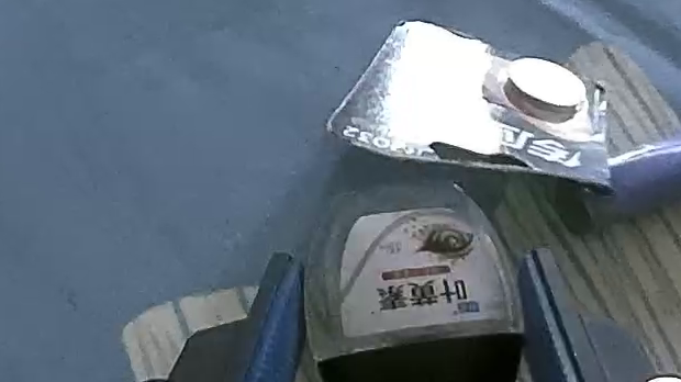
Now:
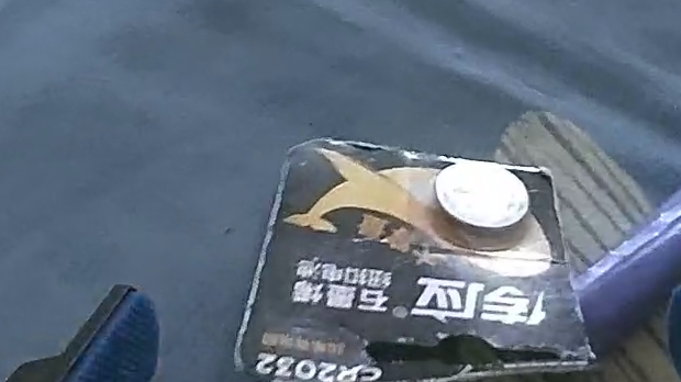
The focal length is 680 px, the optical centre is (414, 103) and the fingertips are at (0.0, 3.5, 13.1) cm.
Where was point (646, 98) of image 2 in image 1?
out of view
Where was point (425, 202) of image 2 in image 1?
[500, 78]
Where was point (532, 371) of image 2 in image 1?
[561, 190]
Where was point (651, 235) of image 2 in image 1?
[680, 148]
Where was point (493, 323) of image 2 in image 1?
[536, 156]
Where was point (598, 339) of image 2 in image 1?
[618, 195]
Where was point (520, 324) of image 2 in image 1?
[557, 163]
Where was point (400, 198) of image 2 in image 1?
[480, 70]
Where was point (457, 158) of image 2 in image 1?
[531, 56]
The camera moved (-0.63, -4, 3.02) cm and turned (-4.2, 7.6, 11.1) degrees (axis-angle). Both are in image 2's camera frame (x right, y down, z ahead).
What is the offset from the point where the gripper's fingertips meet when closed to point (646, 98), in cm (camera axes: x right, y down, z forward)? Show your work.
Match in image 1: out of view, so can't triangulate
Depth by eye ≈ 16.6 cm
Right of the camera ≈ 5.9 cm
Down from the camera ≈ -0.1 cm
From the fingertips = (right, down, depth) - fingertips = (5.9, -0.1, 16.6) - (0.0, 3.5, 13.1) = (5.9, -3.6, 3.5) cm
Would closing now pinch that exact spot? no
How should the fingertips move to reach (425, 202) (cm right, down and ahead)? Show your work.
Match in image 1: (500, 78)
Lens distortion: small
Without the rotation = (500, 78) rotated by (4.2, -7.6, -11.1) degrees = (399, 21)
Shift in y = 21 - 202 = -181 px
Pixels from centre = 21 - 103 = -82 px
Depth = (focal length * move down - pixels from centre * move ahead) / shift = (680 * (-4) - (-82) * 3.02) / (-181) = (-2720 - (-247.64)) / (-181) = -2472.36 / (-181) = 13.7 cm
Right of the camera = (x - centre x) * depth / focal length = (425 - 414) * 13.7 / 680 = 0.2 cm
Down from the camera = (y - centre y) * depth / focal length = (202 - 103) * 13.7 / 680 = 2.0 cm
From the fingertips = (right, down, depth) - fingertips = (0.2, 2.0, 13.7) - (0.0, 3.5, 13.1) = (0.2, -1.5, 0.6) cm
Would closing now pinch that exact spot? maybe
